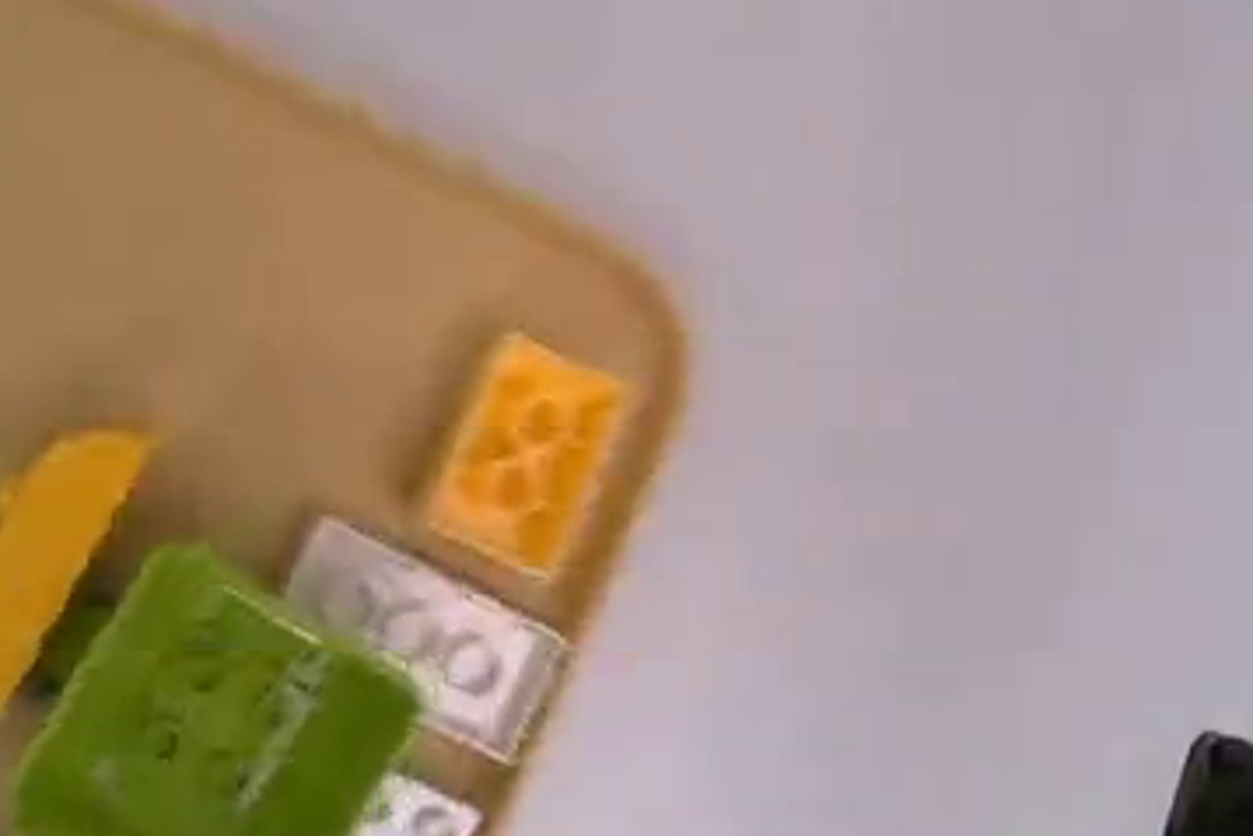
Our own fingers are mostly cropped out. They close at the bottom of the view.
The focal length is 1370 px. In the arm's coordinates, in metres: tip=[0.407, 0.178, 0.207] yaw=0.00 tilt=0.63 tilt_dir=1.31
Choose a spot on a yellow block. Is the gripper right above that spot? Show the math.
Yellow block: pixel (15, 575)
Where the gripper would land: (330, 632)
Gap right in the image ≈ -0.064 m
Gap up in the image ≈ 0.012 m
Image right, in the arm's axes = (cos(yaw), sin(yaw)) = (cos(0.00), sin(0.00)) = (1.000, 0.000)
Image up, in the arm's axes = (-sin(yaw), cos(yaw)) = (0.000, 1.000)
Move = gap right · image right + gap up · image up = -0.064 · (1.000, 0.000) + 0.012 · (0.000, 1.000) = (-0.064, 0.012) m
New position = tip + move = (0.407, 0.178) + (-0.064, 0.012) = (0.343, 0.190) m
Length of the move = √((-0.064)² + 0.012²) = 0.065 m
Lined up (within 0.02 m)? 0.065 ≥ 0.02, so no
